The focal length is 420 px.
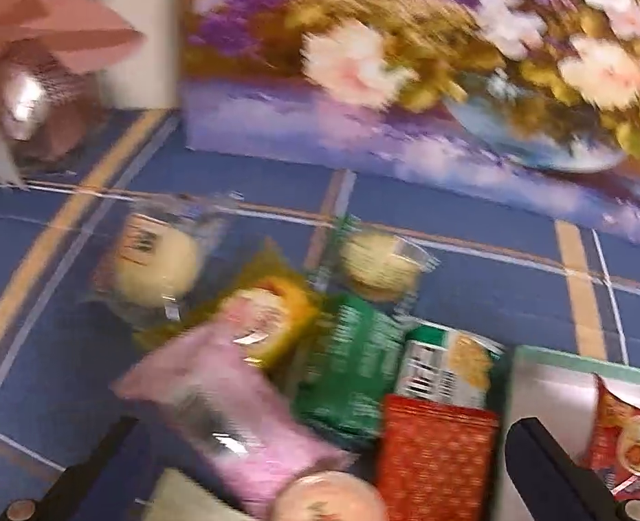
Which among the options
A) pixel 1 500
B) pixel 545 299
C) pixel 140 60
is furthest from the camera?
pixel 140 60

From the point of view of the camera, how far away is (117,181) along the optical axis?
0.362 meters

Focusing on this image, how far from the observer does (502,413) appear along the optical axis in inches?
7.98

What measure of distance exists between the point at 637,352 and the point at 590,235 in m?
0.125

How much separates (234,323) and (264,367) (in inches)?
1.15

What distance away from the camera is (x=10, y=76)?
0.238 metres

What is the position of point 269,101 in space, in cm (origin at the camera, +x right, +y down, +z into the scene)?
(-4.4, -13.8, 34.5)

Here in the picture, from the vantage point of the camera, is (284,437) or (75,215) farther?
(75,215)

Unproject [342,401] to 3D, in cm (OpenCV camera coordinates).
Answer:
(1.1, 7.1, 20.4)

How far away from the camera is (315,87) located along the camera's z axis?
0.330 metres

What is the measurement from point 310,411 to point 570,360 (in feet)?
0.534

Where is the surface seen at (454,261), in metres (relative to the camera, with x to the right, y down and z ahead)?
(0.101, 0.000, 0.307)

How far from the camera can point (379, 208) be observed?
34.1 centimetres

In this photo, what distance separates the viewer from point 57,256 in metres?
0.302

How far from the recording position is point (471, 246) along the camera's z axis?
0.317 meters

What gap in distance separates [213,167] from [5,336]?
231mm

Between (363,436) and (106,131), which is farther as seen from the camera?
(106,131)

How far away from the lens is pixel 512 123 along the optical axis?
0.308 metres

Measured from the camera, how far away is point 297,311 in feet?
0.766

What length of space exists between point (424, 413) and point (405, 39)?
10.40 inches

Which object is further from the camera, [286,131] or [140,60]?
[140,60]

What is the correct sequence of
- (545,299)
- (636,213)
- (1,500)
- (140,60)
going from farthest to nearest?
1. (140,60)
2. (636,213)
3. (545,299)
4. (1,500)

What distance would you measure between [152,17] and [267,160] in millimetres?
214
